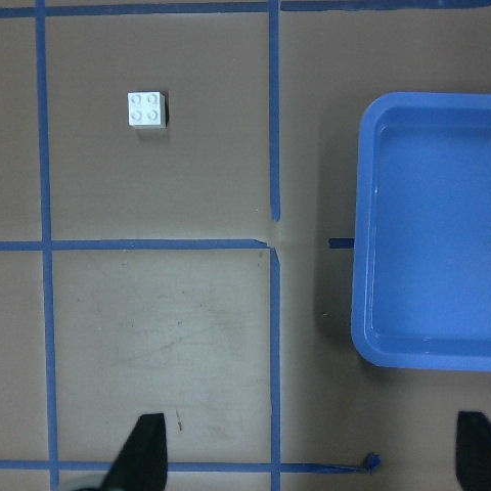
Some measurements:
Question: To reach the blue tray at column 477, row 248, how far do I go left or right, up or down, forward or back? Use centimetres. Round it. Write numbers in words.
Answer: Nineteen centimetres to the right, two centimetres up, thirty-three centimetres forward.

